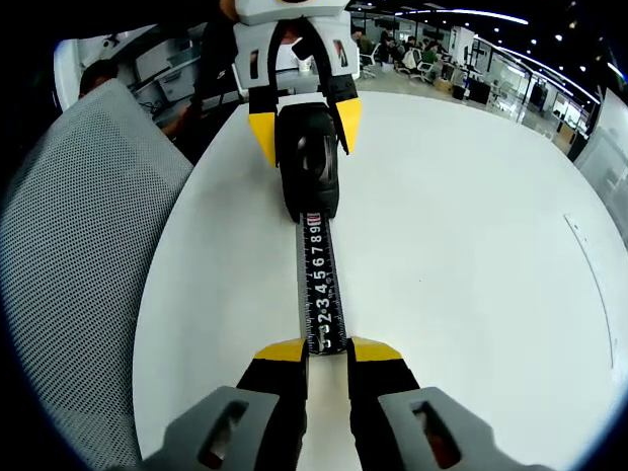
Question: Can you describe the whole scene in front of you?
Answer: Two grippers with yellow-tipped fingers are working over a white table, with one holding a black tape measure and the other at the end of its pulled-out strip. A grey mesh surface is on the left. Behind the table is a bright, open office with people sitting in the background.

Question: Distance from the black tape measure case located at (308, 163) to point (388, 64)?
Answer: 548.0 cm

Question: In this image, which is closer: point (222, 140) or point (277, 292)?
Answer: The nearer one is point (277, 292).

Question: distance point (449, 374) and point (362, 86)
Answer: Around 369.3 cm, point to point.

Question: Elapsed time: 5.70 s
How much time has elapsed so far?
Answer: 5.70 s

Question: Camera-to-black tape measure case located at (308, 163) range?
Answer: About 14.9 cm.

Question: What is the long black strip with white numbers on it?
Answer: It is the pulled-out strip of a tape measure.

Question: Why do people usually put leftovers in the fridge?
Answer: Keeping food cold slows the growth of bacteria, so it stays safe to eat for longer.

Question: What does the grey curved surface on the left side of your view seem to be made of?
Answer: Mesh fabric

